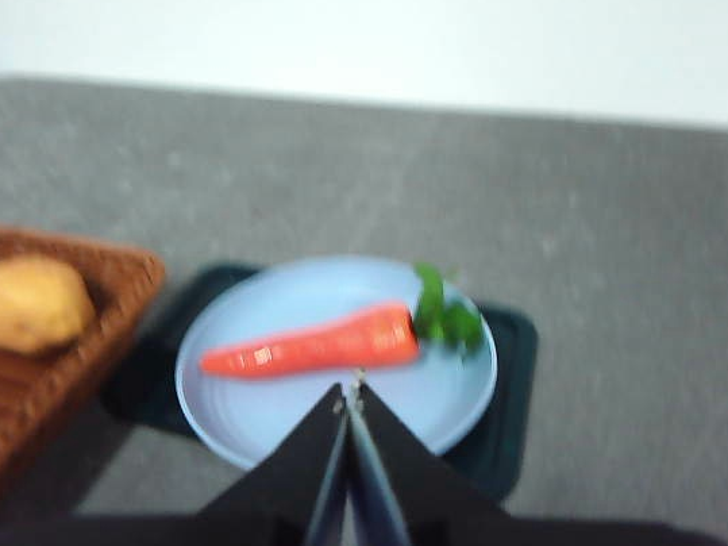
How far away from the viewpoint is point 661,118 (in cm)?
69.0

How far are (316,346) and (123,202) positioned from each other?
32.1 centimetres

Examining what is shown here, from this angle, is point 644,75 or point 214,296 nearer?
point 214,296

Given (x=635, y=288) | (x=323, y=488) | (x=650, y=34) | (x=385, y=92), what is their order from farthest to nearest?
(x=385, y=92)
(x=650, y=34)
(x=635, y=288)
(x=323, y=488)

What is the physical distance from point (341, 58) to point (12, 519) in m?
0.60

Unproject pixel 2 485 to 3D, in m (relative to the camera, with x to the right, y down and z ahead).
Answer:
(-0.187, 0.110, 0.310)

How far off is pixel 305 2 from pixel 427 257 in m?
0.40

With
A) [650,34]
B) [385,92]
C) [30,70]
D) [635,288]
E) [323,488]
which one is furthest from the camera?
[30,70]

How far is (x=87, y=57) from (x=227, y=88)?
0.21 metres

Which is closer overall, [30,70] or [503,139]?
[503,139]

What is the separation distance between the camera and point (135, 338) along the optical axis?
1.413 ft

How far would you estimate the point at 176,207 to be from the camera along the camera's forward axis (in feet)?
1.92

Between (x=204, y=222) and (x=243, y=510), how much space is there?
50.7 centimetres

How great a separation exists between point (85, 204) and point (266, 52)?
0.32m

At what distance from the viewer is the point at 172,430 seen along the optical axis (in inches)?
14.61

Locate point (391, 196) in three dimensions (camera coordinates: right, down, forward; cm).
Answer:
(2.6, -7.3, 58.6)

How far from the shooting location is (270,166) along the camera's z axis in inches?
25.39

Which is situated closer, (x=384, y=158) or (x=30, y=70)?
(x=384, y=158)

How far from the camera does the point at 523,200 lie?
22.43 inches

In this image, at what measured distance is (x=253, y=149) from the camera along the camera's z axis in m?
0.68

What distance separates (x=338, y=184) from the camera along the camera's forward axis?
2.001ft

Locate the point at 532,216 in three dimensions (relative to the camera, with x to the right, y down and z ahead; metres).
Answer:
(0.150, -0.050, 0.548)

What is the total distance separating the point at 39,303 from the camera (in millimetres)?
378
